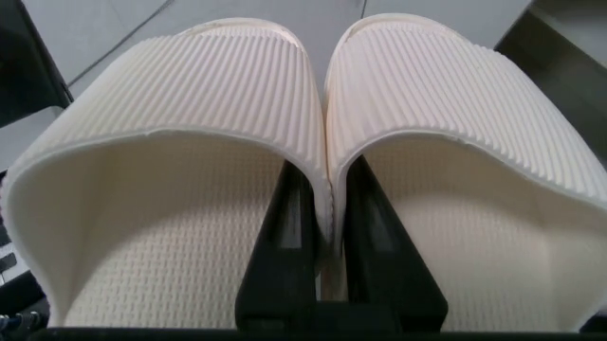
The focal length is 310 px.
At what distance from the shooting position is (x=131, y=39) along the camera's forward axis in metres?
0.811

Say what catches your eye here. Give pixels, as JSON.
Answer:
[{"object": "white slippers", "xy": [326, 123]}]

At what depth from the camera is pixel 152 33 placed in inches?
32.12

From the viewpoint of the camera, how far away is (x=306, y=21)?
55.8 centimetres

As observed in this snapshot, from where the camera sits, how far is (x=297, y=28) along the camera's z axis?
58.0 centimetres
